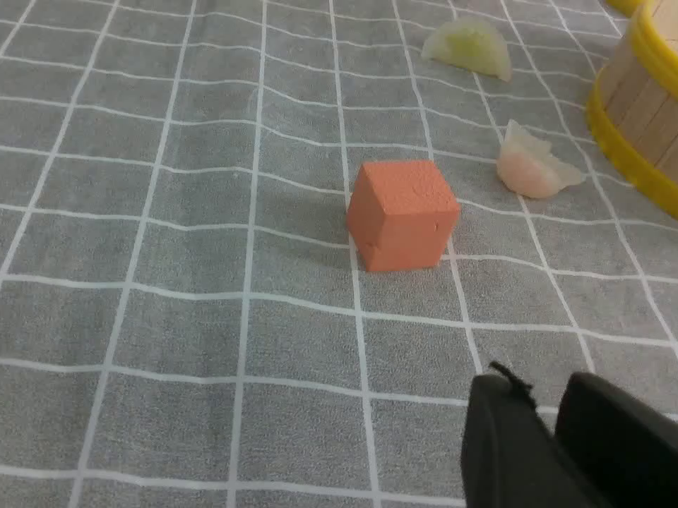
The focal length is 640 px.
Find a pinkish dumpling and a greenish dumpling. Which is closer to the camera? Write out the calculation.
Pinkish dumpling: at (530, 169), depth: about 34.7 cm
Greenish dumpling: at (466, 49), depth: about 43.7 cm
Depths: 34.7 < 43.7
Closer: pinkish dumpling
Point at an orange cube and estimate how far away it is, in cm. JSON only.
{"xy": [402, 215], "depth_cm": 26.1}
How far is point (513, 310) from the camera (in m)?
0.289
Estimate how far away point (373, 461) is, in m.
0.230
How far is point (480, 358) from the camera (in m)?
0.270
